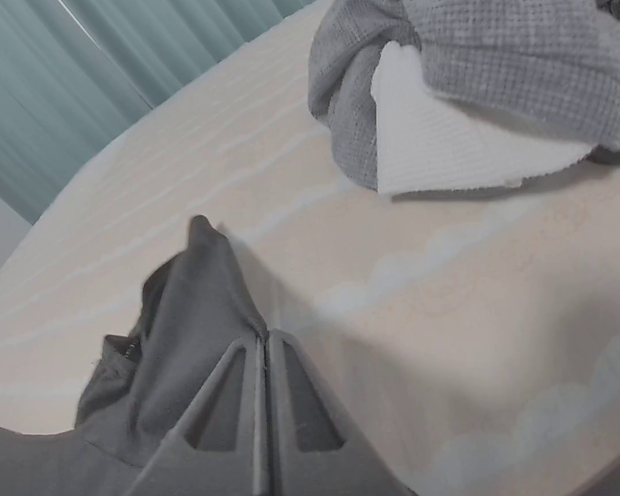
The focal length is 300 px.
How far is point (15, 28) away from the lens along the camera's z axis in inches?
29.77

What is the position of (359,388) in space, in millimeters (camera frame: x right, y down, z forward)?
(20, 54, 113)

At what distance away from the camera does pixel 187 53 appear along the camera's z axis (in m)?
1.08

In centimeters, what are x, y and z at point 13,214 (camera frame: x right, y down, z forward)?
(-233.6, -13.8, 165.4)

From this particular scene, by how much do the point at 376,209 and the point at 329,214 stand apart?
1.13 inches

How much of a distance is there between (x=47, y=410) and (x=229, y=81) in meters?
0.62

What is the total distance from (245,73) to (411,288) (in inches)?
21.99

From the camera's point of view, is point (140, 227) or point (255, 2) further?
point (255, 2)

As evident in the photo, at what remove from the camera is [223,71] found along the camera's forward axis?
2.209ft

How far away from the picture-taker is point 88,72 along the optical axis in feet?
3.45

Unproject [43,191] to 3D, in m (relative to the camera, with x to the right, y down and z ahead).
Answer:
(-1.893, -0.319, 1.579)

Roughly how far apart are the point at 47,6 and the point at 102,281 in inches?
62.16

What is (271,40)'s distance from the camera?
0.63 m

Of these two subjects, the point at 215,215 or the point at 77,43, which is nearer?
the point at 215,215

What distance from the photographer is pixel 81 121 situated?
1246 mm

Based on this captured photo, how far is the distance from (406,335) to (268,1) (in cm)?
136.9

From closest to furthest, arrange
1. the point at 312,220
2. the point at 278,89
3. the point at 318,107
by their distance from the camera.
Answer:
the point at 312,220 → the point at 318,107 → the point at 278,89

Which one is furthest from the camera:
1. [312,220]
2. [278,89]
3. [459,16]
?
[278,89]

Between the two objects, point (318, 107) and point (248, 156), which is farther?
point (248, 156)

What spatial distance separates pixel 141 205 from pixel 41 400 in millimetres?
252

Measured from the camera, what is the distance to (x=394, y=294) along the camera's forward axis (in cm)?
12.9

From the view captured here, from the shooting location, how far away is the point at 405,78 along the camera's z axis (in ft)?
0.43

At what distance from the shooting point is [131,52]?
102.8 centimetres
